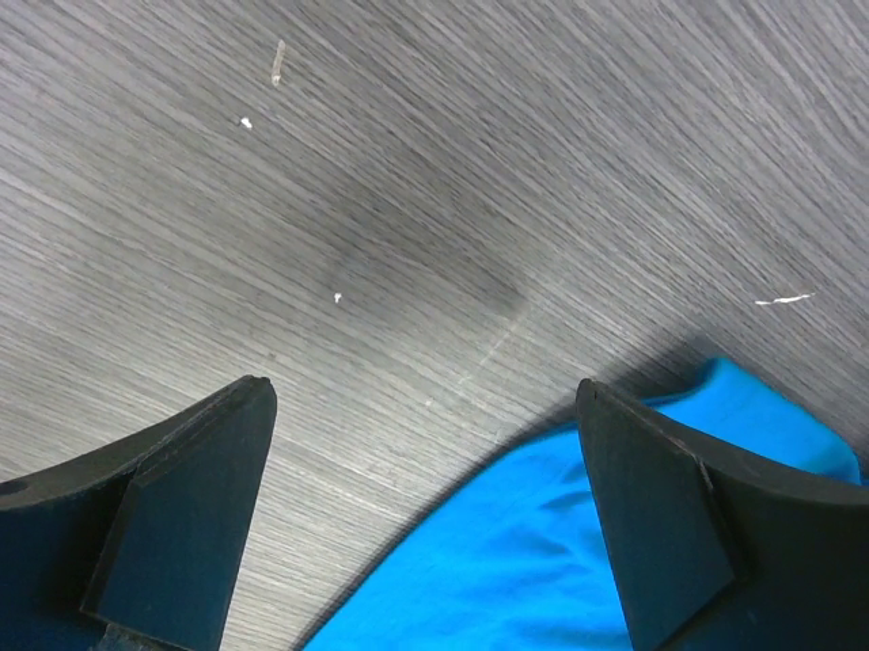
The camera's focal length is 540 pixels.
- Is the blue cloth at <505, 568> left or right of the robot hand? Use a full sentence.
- The lateral correction needed for the blue cloth at <505, 568> is to the right.
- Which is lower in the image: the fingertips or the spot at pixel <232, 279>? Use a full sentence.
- In the image, the fingertips appear lower than the spot at pixel <232, 279>.
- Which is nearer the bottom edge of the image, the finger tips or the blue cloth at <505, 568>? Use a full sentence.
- The blue cloth at <505, 568> is nearer the bottom of the image than the finger tips.
